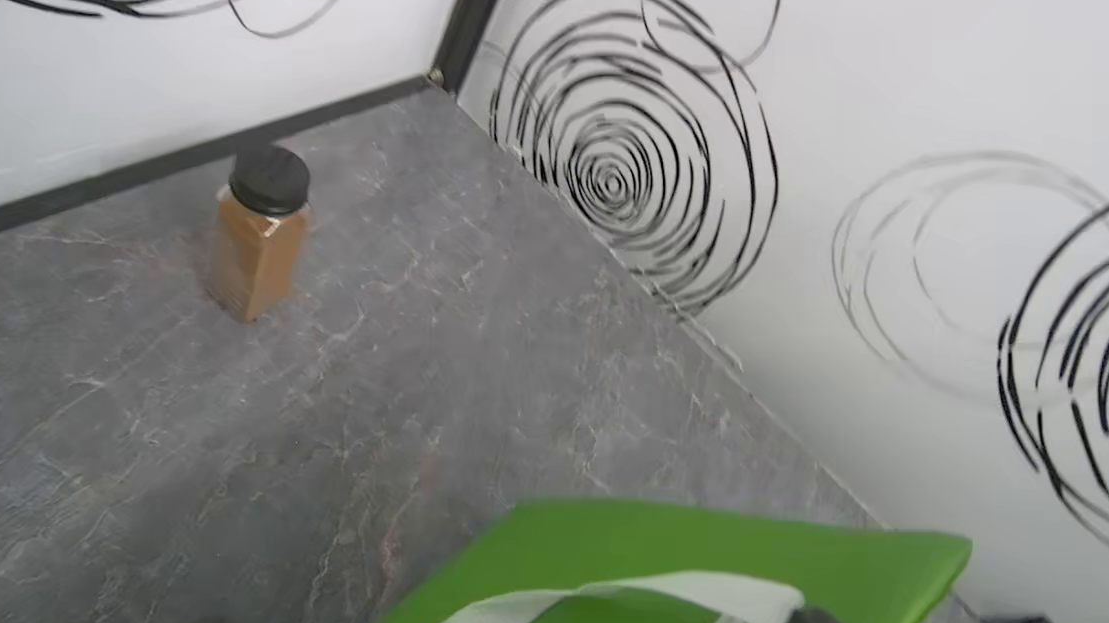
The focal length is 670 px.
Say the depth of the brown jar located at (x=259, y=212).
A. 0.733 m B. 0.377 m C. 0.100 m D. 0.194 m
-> B. 0.377 m
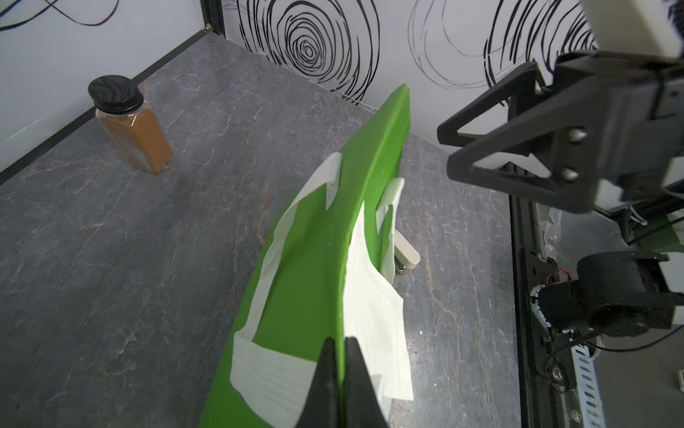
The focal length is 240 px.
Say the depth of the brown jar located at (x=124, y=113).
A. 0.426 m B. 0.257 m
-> B. 0.257 m
